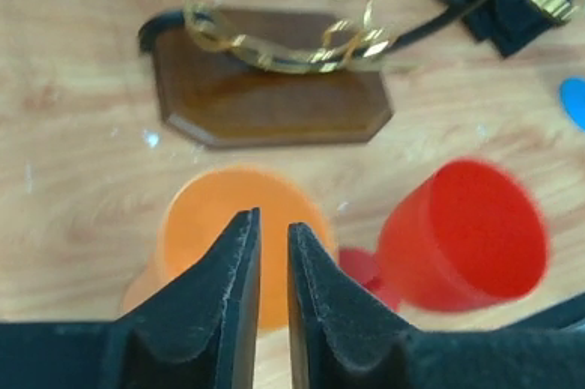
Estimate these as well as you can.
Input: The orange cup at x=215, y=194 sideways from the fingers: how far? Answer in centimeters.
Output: About 2.9 centimeters left.
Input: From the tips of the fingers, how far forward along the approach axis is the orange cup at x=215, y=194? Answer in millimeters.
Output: Roughly 85 millimeters.
